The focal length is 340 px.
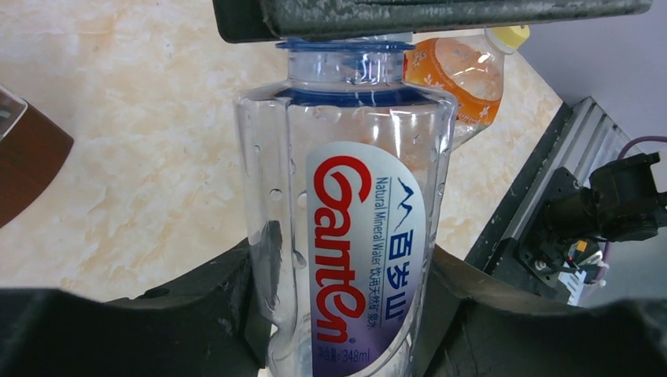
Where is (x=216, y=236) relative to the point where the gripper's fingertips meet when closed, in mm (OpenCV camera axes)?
(-115, 25, 171)

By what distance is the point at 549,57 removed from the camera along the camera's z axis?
25.13 inches

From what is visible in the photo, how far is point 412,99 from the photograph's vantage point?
75 mm

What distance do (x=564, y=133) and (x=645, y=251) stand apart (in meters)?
0.233

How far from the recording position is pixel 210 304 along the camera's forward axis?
2.72 inches

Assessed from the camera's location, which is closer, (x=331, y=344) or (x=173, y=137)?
(x=331, y=344)

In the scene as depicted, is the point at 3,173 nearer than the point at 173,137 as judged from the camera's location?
Yes

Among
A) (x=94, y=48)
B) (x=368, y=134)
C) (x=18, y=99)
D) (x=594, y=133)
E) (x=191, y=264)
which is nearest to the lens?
(x=368, y=134)

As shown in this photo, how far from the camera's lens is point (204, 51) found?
0.376m

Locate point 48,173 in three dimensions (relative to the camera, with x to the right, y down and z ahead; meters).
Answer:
(-0.239, -0.012, 0.277)

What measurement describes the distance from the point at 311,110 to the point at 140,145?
1.018 ft

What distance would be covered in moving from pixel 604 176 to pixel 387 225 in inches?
17.47

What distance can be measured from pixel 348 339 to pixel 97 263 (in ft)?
0.914

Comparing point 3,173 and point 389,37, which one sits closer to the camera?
point 389,37

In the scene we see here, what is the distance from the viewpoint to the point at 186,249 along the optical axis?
12.07 inches

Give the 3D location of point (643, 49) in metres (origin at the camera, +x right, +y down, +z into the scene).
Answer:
(0.499, -0.229, 0.551)

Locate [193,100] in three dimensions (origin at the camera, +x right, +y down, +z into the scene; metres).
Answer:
(-0.152, -0.092, 0.353)

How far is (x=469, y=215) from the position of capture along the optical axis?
1.456ft

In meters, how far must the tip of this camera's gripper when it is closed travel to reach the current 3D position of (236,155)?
0.235

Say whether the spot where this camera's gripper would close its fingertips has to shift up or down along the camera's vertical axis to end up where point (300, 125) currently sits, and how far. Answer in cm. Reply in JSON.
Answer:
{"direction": "up", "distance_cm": 3.3}

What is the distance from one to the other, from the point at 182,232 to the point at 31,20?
0.249 m

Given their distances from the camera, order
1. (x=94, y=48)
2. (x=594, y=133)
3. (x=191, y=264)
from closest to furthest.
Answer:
(x=191, y=264)
(x=94, y=48)
(x=594, y=133)

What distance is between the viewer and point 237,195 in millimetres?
339

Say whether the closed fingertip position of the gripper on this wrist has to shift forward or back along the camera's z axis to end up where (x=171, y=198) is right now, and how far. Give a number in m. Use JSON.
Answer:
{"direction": "forward", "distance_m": 0.166}

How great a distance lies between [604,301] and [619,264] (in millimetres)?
79

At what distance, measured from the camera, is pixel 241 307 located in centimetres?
9.0

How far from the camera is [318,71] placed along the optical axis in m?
0.075
